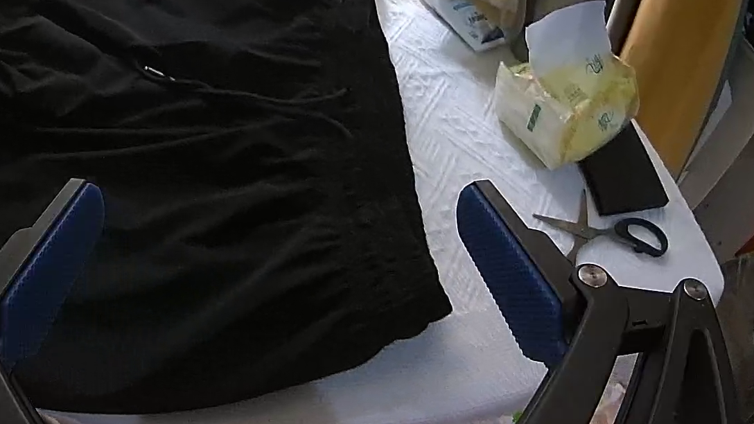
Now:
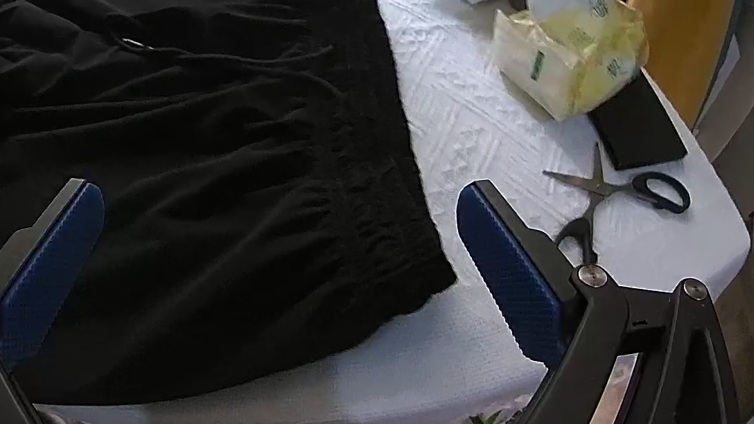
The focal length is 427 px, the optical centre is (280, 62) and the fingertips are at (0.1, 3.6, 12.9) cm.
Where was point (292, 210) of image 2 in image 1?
[305, 244]
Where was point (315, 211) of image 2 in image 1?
[326, 245]
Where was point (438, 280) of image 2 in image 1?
[435, 310]
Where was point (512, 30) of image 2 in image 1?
[512, 83]
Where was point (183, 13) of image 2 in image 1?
[204, 47]
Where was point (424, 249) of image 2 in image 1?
[424, 282]
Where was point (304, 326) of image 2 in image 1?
[312, 348]
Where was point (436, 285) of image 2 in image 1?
[433, 315]
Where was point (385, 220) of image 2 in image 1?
[390, 256]
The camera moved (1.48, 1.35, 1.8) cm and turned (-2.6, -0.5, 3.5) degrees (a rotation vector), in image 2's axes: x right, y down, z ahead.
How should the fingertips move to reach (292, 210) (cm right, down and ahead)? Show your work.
Same point in image 1: (305, 244)
Lens distortion: too large to triangulate
Depth by eye ~ 19.5 cm
Right of the camera ~ 0.6 cm
Down from the camera ~ 7.1 cm
From the fingertips = (right, down, depth) - fingertips = (0.6, 7.1, 19.5) - (0.1, 3.6, 12.9) = (0.5, 3.5, 6.6) cm
Between the fingers? no
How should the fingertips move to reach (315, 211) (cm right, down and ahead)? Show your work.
Same point in image 1: (326, 245)
Lens distortion: too large to triangulate
Depth by eye ~ 19.6 cm
Right of the camera ~ 1.7 cm
Down from the camera ~ 7.2 cm
From the fingertips = (right, down, depth) - fingertips = (1.7, 7.2, 19.6) - (0.1, 3.6, 12.9) = (1.6, 3.6, 6.7) cm
Between the fingers? no
